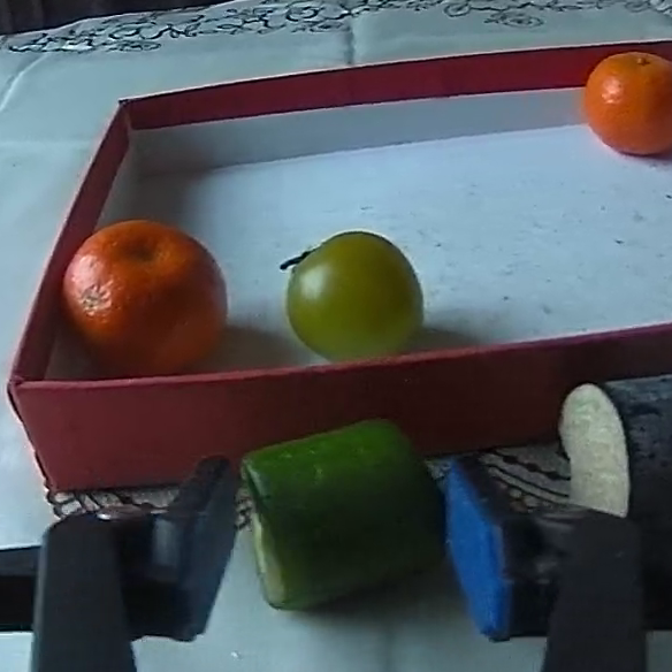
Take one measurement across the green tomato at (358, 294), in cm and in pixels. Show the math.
Actual span ≈ 3.4 cm
Endpoints: (286, 303), (419, 287)
Span in pixels = sqrt((419 - 286)^2 + (303 - 287)^2) = 134 px
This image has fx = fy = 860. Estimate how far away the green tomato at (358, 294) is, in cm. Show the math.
Distance = focal length * actual span / span in pixels = 860 * 3.4 / 134 = 21.8 cm
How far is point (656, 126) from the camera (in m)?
0.307
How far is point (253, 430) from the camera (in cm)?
18.7
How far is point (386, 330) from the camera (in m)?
0.213
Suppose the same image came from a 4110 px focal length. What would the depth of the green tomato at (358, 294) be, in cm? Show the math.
Distance = focal length * actual span / span in pixels = 4110 * 3.4 / 134 = 104.3 cm
